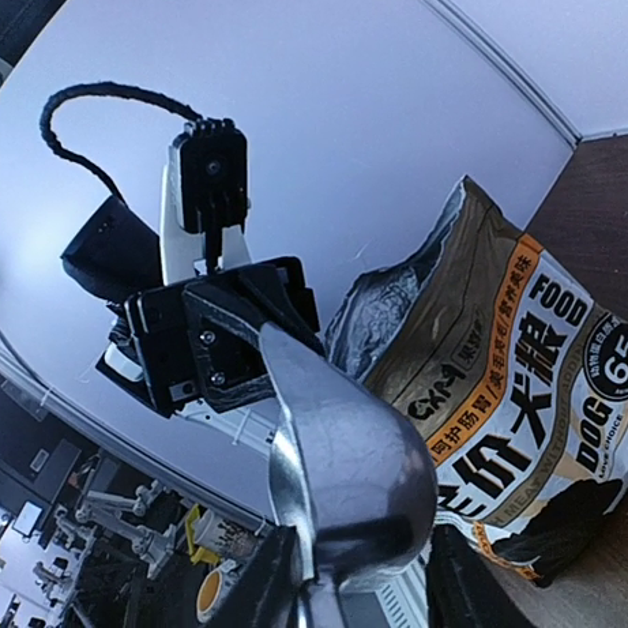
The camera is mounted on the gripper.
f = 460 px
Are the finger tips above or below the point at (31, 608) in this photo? above
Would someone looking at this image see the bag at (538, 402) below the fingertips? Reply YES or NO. NO
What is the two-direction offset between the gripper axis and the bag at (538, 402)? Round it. right by 11 cm / down by 8 cm
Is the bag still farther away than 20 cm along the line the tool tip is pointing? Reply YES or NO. NO
